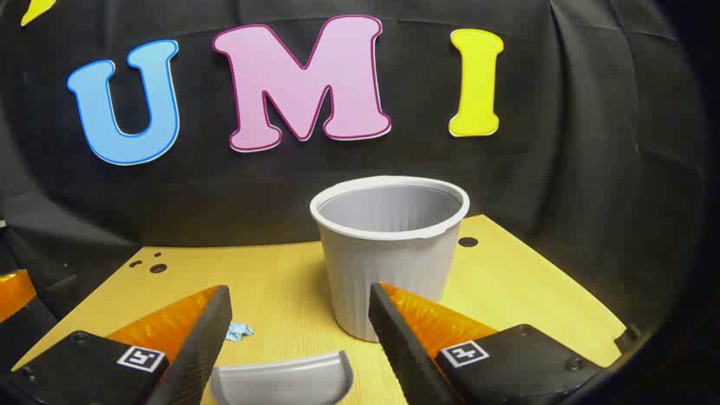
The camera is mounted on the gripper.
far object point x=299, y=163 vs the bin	point x=299, y=163
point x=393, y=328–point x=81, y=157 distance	83.6 cm
